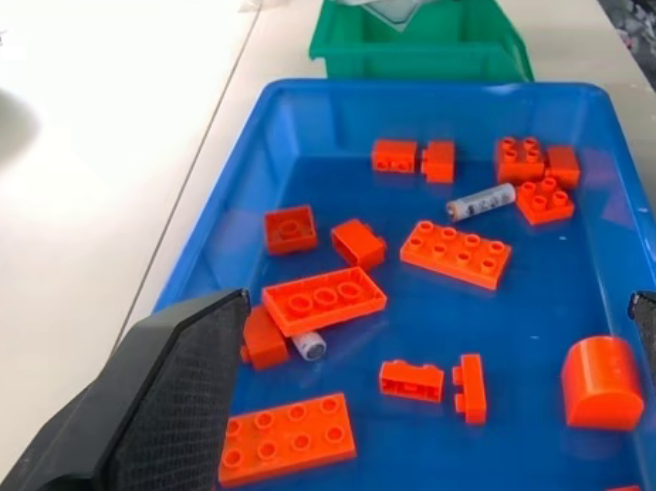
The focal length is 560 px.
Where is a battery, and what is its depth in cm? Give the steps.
Location: (497, 196)
Opposite edges: (447, 213), (515, 190)
Size in pixels = sqrt((515 - 447)^2 + (213 - 190)^2) = 72 px
Actual size: about 4.7 cm
Depth = focal length * actual size / size in pixels = 560 * 4.7 / 72 = 36.6 cm
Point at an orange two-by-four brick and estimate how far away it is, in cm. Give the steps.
Location: (301, 434)
Opposite edges: (275, 408), (289, 472)
Size in pixels = sqrt((289 - 275)^2 + (472 - 408)^2) = 66 px
Actual size: about 2.9 cm
Depth = focal length * actual size / size in pixels = 560 * 2.9 / 66 = 24.6 cm
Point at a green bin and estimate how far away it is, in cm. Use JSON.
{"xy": [347, 30], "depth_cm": 48.6}
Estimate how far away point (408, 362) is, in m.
0.28
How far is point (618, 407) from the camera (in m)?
0.24
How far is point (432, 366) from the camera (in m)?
0.27
